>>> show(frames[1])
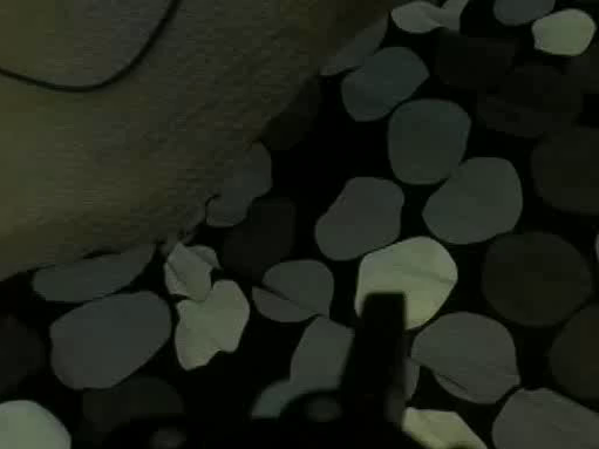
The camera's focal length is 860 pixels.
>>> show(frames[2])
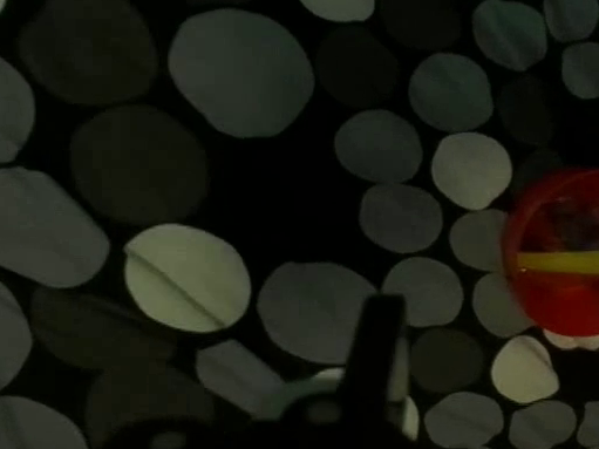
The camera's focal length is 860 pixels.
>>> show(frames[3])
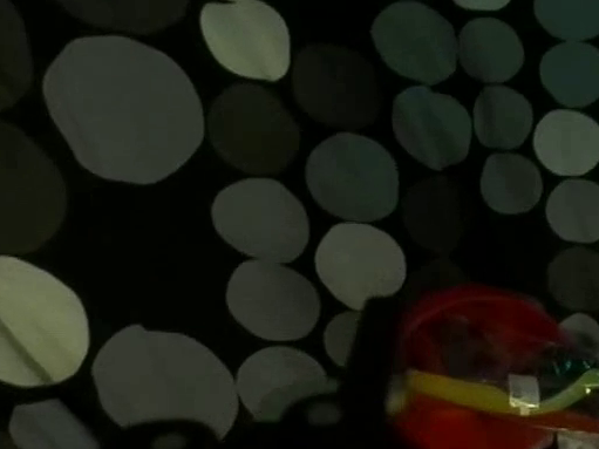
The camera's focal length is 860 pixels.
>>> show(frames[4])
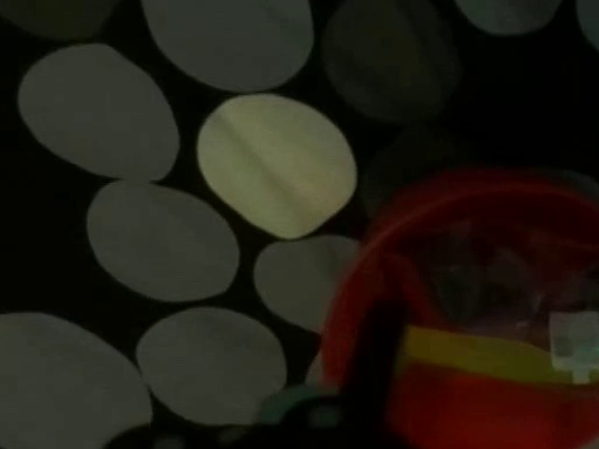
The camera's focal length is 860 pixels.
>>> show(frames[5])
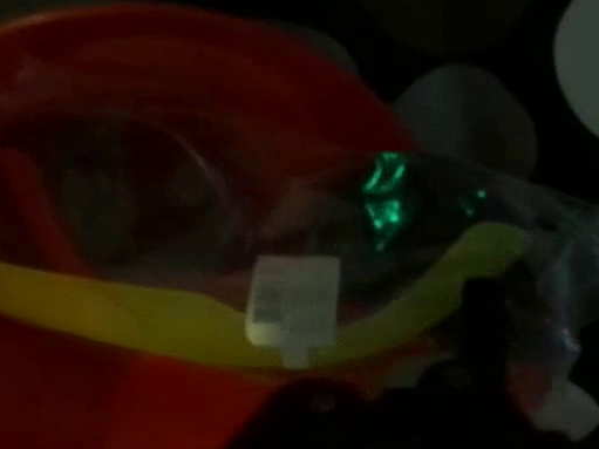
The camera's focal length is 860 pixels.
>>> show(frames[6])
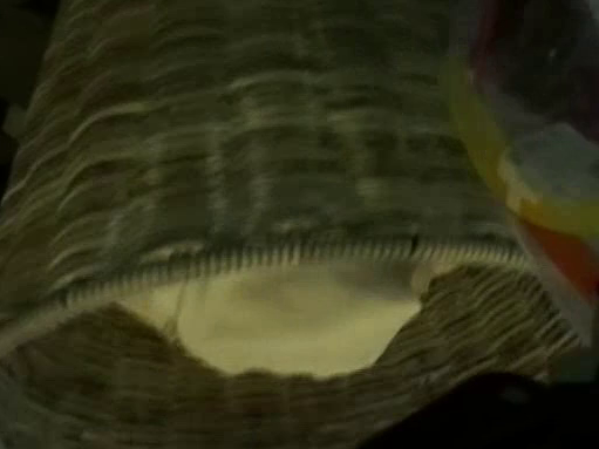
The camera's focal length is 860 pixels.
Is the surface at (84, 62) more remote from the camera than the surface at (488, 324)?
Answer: Nope
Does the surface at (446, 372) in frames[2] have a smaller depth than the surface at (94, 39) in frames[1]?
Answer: Yep
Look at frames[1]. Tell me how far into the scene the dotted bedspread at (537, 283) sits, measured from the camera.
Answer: Approximately 2.1 feet
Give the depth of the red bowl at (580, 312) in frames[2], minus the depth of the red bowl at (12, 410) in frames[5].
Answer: 1.2 feet
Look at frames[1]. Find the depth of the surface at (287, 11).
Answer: Approximately 4.3 feet
